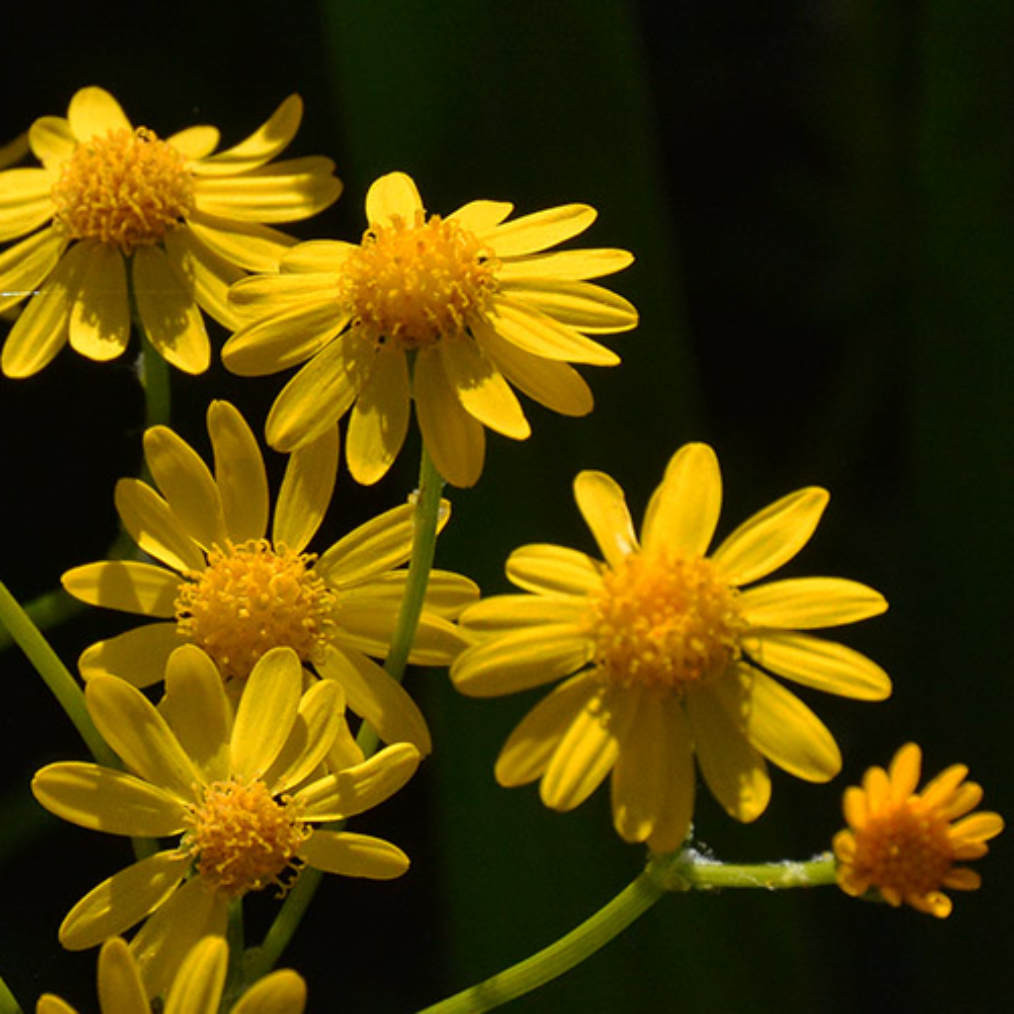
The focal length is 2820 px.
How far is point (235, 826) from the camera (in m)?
0.14
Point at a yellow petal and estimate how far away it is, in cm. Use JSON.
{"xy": [108, 800], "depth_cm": 13.9}
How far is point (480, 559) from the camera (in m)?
0.16
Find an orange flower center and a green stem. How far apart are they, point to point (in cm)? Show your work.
Orange flower center: pixel (417, 280), depth ≈ 14.5 cm
Green stem: pixel (367, 733), depth ≈ 14.5 cm
Difference in the image plane ≈ 2.3 cm
Depth difference = 14.5 − 14.5 = 0.0 cm
Straight-line distance = √(difference in the image plane² + depth difference²) = √(2.3² + 0.0²) = 2.3 cm
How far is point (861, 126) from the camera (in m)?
0.19
